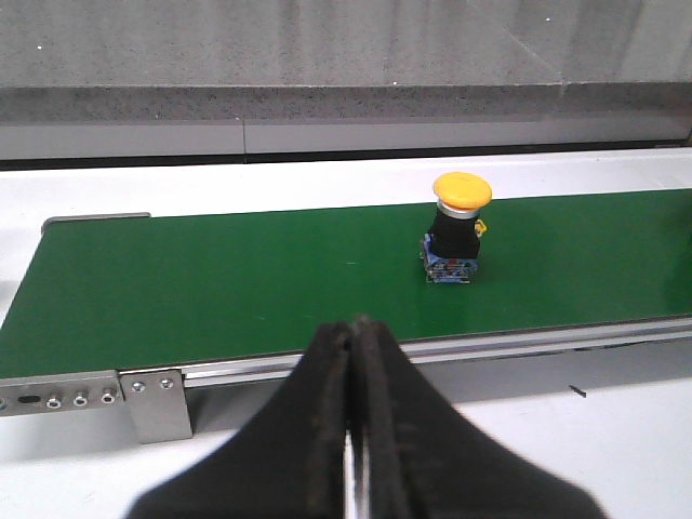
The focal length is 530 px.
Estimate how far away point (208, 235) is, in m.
0.40
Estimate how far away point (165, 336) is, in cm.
32.4
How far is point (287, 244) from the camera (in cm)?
40.1
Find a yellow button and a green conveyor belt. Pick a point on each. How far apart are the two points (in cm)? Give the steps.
Yellow button: at (465, 191), depth: about 35.0 cm
Green conveyor belt: at (135, 292), depth: about 35.2 cm
Gap across the image: about 22.8 cm
Depth gap = 35.2 - 35.0 = 0.2 cm
Total distance = sqrt(gap across the image^2 + depth gap^2) = sqrt(22.8^2 + 0.2^2) = 22.8 cm
